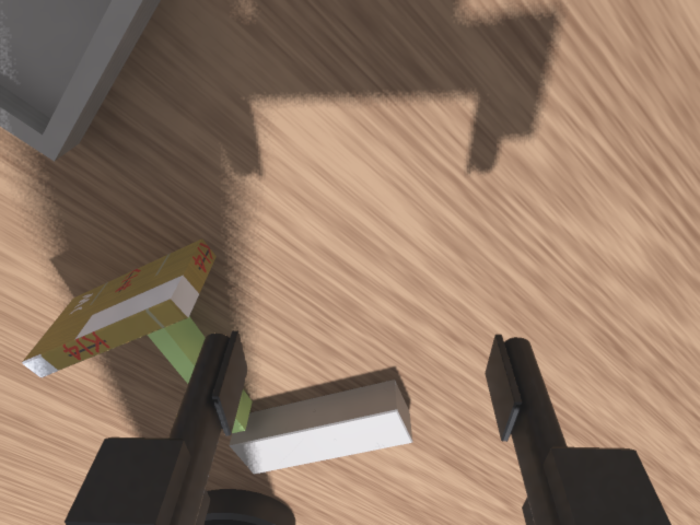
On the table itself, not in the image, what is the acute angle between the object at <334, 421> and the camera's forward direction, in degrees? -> 68 deg
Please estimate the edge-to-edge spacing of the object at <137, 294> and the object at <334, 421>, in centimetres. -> 10.3 cm
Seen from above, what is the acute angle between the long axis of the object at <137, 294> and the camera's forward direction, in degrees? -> 62 deg
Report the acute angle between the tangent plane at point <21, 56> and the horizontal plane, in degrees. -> 0 deg
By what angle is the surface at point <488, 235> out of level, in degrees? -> 0 deg
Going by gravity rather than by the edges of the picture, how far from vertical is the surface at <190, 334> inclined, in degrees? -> 0 deg
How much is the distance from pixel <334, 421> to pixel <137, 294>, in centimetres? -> 12.5 cm
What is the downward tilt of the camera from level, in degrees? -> 55 deg
